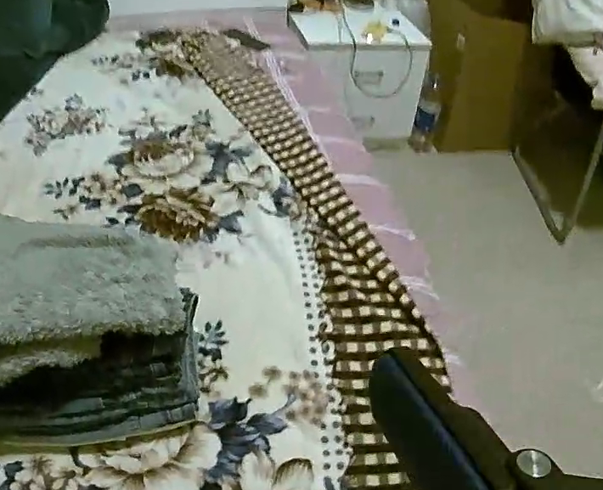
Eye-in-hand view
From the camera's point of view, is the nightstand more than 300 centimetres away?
nope

